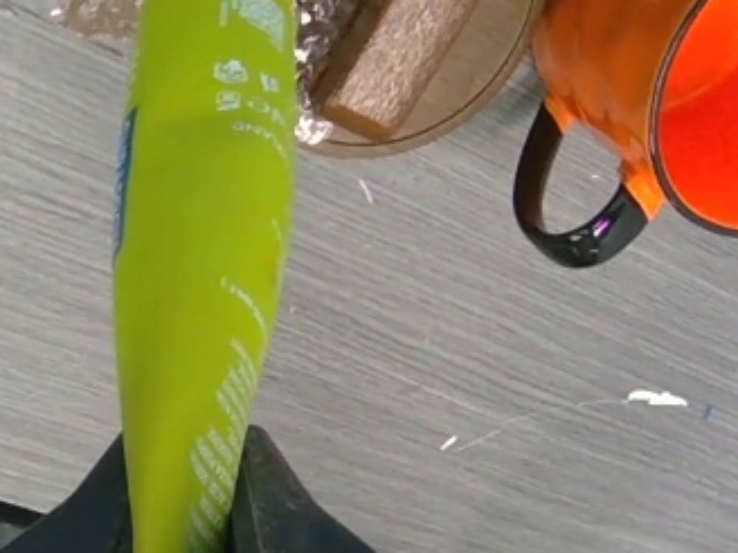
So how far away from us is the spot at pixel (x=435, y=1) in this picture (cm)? approximately 20.7 centimetres
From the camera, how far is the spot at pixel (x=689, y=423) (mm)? approximately 443 millimetres
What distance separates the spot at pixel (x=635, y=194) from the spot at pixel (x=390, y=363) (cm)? approximately 13.2 centimetres
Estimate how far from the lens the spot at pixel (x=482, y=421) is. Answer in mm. approximately 412 millimetres
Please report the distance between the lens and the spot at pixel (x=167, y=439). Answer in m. approximately 0.104 metres
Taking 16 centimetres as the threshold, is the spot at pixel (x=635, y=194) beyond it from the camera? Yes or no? yes
